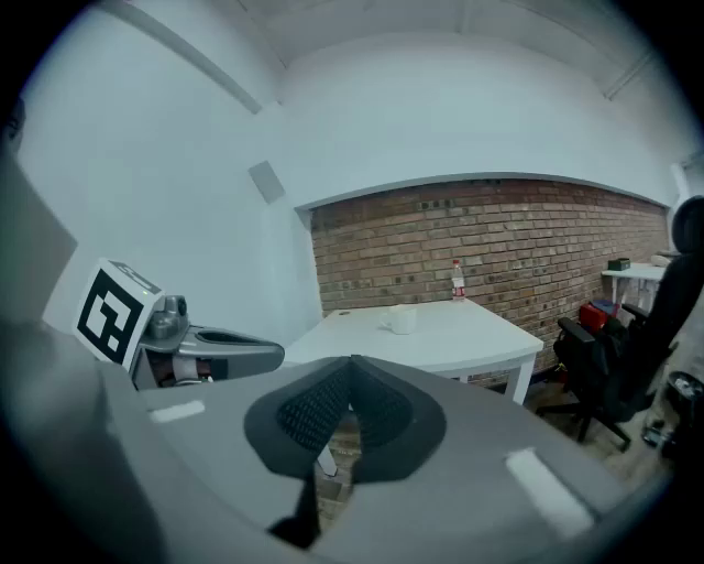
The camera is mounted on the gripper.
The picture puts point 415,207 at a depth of 88.5 cm.
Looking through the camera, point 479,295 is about 81.2 cm away.
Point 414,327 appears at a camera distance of 56.3 cm.
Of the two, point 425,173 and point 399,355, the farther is point 425,173.
